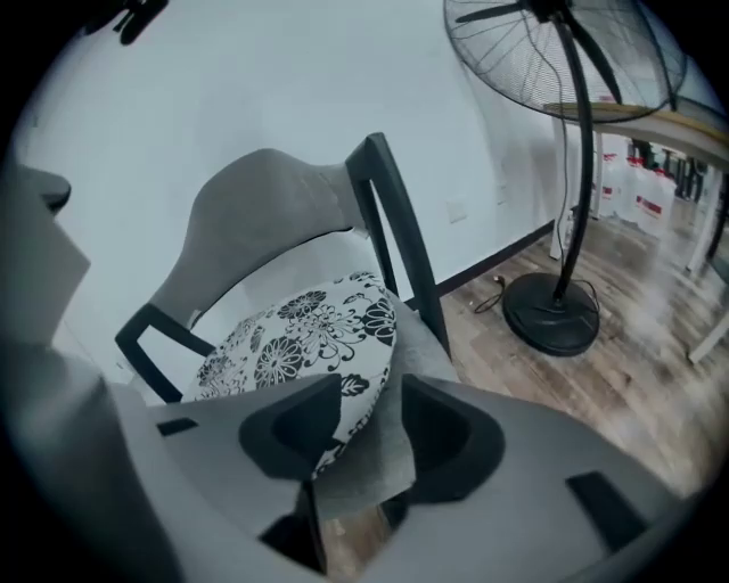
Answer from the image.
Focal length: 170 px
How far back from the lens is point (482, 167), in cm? 52.1 cm.
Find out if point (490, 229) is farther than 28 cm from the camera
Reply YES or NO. YES.
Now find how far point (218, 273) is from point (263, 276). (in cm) 22.3 cm.
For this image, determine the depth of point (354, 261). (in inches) 24.7 in.
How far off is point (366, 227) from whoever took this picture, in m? 0.288 m.
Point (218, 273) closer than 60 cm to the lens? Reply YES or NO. YES.
